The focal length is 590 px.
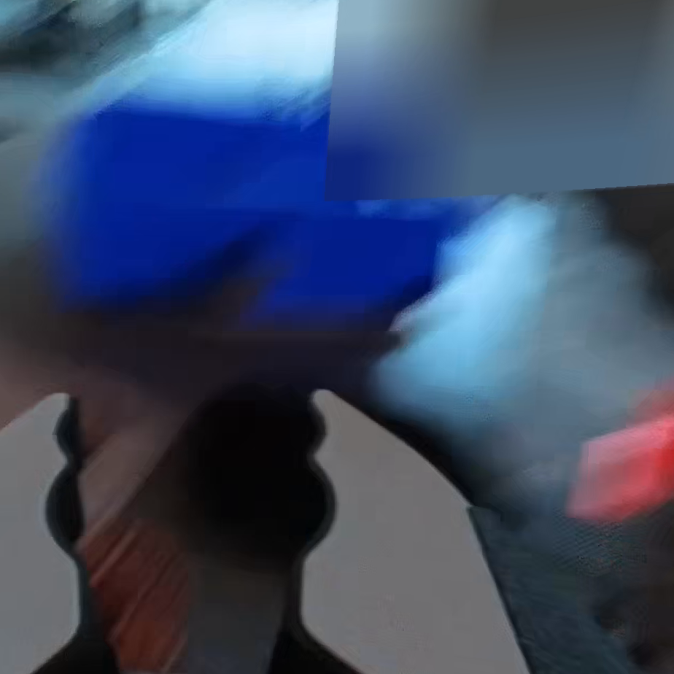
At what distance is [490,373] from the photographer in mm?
464

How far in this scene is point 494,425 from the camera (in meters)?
0.394

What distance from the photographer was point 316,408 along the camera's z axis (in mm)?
120

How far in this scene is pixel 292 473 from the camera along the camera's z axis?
1.038 feet

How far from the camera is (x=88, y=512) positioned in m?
0.282

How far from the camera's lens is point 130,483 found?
0.997 ft

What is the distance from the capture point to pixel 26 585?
6.7 centimetres

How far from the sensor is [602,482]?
1.274 ft

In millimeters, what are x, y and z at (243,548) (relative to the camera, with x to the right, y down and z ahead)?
(-47, 111, 289)

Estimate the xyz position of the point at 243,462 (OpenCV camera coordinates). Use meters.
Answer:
(-0.051, 0.071, 0.316)

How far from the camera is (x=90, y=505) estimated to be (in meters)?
0.286

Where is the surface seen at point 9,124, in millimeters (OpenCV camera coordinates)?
(-387, -248, 674)
